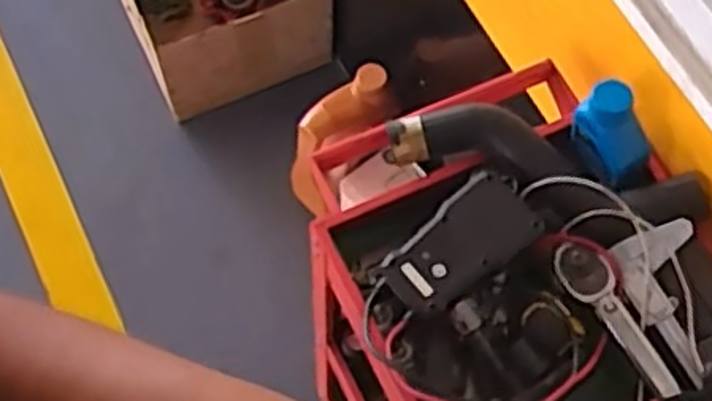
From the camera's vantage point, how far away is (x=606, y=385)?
0.845 metres

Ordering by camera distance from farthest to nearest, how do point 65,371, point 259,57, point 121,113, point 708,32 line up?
1. point 121,113
2. point 259,57
3. point 708,32
4. point 65,371

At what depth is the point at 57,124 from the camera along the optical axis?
1.964 m

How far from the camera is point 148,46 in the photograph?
68.33 inches

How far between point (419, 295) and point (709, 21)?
0.356 meters

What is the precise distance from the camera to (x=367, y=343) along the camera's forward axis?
842 mm

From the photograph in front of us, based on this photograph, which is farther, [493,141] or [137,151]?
[137,151]

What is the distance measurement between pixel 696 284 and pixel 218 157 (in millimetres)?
1168

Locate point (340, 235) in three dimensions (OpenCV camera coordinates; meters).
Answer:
(-0.016, 0.035, 0.906)

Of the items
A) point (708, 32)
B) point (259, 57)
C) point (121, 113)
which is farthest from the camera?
point (121, 113)

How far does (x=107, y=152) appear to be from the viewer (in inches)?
75.45

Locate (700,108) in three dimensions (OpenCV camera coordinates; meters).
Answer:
(0.301, -0.080, 0.807)

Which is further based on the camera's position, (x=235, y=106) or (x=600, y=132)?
(x=235, y=106)

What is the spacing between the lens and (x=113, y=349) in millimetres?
398

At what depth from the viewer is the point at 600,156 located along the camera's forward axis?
90.1 centimetres

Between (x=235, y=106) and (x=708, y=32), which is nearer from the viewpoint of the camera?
(x=708, y=32)

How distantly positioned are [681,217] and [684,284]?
0.062 m

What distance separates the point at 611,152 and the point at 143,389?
63.3 centimetres

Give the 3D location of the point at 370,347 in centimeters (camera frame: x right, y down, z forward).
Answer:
(1.3, 13.7, 83.2)

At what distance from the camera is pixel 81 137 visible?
1.936 metres

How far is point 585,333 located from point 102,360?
56.6 cm

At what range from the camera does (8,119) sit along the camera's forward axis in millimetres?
1865

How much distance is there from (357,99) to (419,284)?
0.741 m
